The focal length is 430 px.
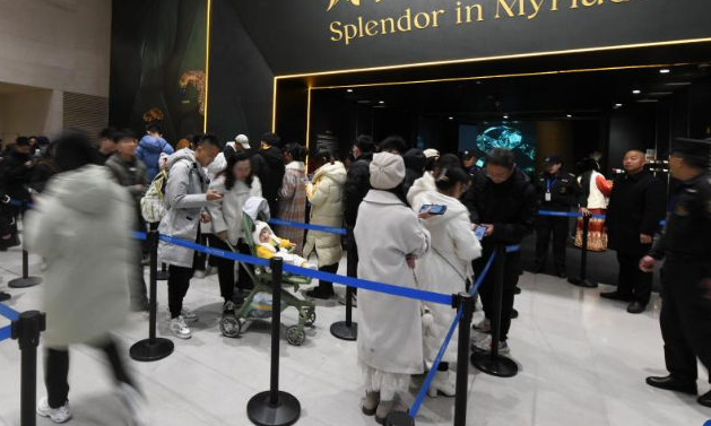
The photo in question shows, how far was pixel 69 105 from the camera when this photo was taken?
11.2 metres

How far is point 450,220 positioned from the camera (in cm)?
265

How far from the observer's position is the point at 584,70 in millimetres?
6222

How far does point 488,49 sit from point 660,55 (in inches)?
74.3

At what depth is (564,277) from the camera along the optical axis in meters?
6.11

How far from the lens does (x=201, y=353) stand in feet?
10.5

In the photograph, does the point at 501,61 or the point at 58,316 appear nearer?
the point at 58,316

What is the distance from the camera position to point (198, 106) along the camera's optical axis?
10.1 m

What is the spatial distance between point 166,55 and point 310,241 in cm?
804

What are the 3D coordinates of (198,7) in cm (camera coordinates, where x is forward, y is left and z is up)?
(1003, 374, 487)

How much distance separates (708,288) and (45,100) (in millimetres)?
13600

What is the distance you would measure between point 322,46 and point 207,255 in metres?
3.71

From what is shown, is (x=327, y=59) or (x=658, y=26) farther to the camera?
(x=327, y=59)

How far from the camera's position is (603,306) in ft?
16.1

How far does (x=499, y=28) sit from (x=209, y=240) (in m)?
4.45

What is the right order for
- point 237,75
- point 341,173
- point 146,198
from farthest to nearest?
1. point 237,75
2. point 341,173
3. point 146,198

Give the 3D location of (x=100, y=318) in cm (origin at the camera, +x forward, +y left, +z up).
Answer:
(199, 124, -51)

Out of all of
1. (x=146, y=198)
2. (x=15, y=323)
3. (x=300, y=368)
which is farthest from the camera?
(x=146, y=198)

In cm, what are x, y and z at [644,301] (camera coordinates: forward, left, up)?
(484, -306, -94)

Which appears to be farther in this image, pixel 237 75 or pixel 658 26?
pixel 237 75

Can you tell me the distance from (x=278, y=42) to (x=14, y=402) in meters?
6.25

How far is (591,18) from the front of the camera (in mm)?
5179

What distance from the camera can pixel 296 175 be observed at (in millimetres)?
4976
